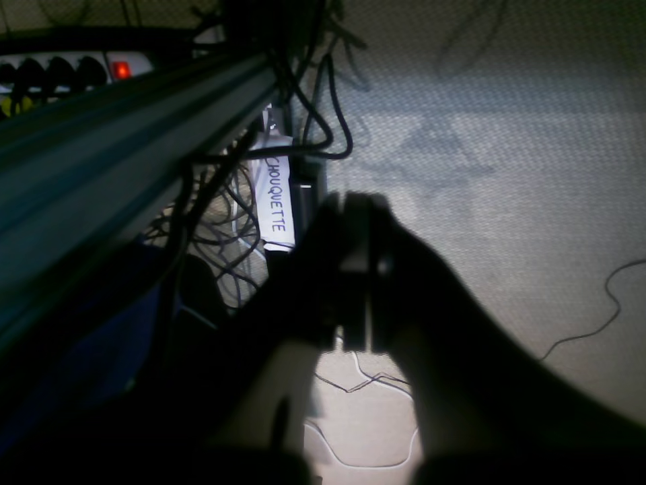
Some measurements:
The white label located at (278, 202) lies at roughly 62.5 cm from the camera.
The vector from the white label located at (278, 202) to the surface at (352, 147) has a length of 15.7 cm.
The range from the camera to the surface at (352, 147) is 62.5 cm.
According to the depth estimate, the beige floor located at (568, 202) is 61.9 cm from the camera.
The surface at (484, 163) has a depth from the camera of 60.6 cm.
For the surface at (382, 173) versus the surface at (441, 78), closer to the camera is the surface at (441, 78).
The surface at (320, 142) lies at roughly 62.3 cm from the camera.
